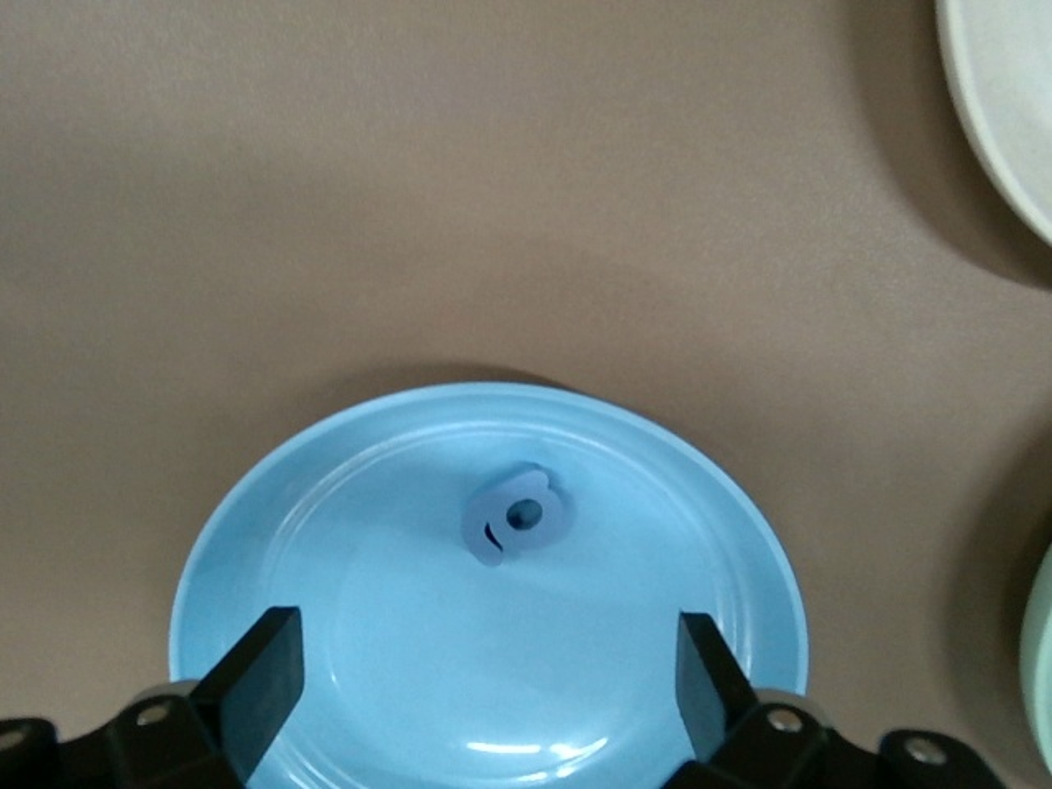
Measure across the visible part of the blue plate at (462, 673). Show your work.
Actual size ≈ 18.2 cm
Edge pixels: (179, 585), (796, 585)
Size in the image = 796 - 179 = 617 px
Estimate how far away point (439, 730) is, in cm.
22.7
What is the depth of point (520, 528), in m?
0.200
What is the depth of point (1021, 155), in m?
0.165
